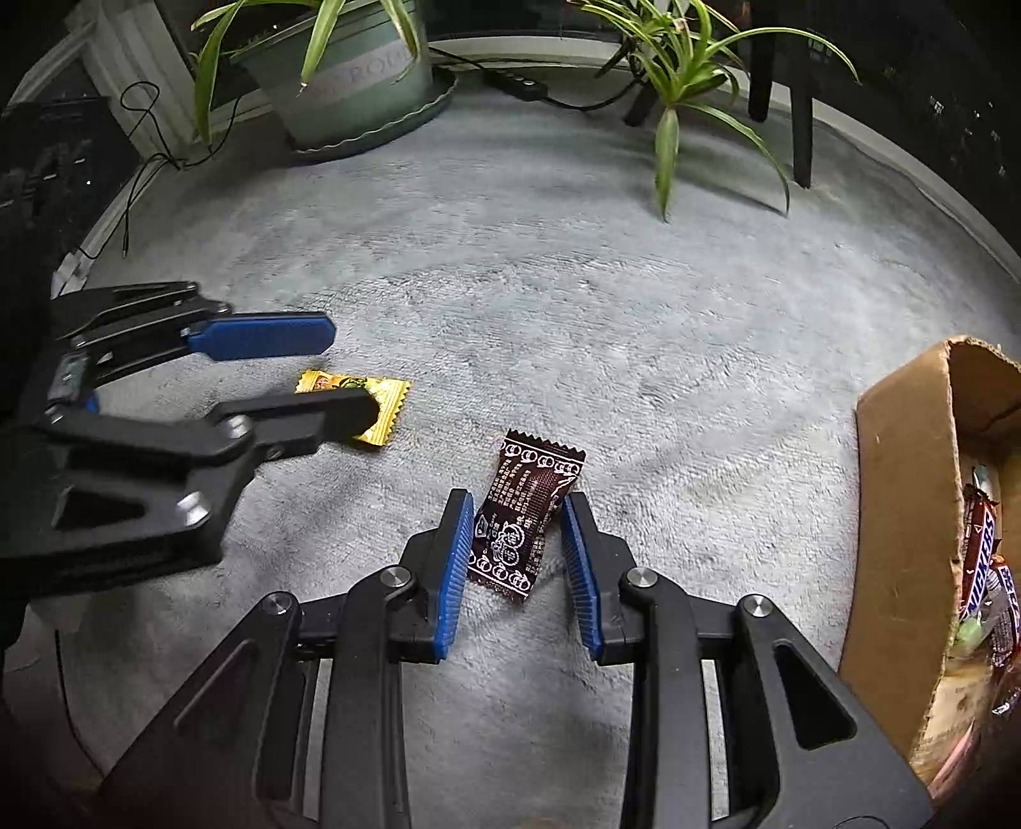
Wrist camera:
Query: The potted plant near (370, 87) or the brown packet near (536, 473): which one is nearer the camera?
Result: brown packet
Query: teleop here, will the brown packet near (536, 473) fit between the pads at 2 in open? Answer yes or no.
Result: Yes
